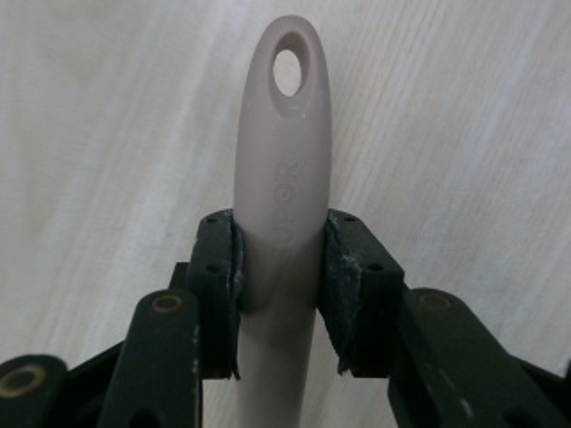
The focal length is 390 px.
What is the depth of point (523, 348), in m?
0.128
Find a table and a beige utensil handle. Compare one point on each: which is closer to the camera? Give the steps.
Table: pixel (2, 179), depth ~ 14.0 cm
Beige utensil handle: pixel (282, 150), depth ~ 8.6 cm
Compare the depths: 8.6 < 14.0
Answer: beige utensil handle
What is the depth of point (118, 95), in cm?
13.4
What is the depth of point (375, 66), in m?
0.125
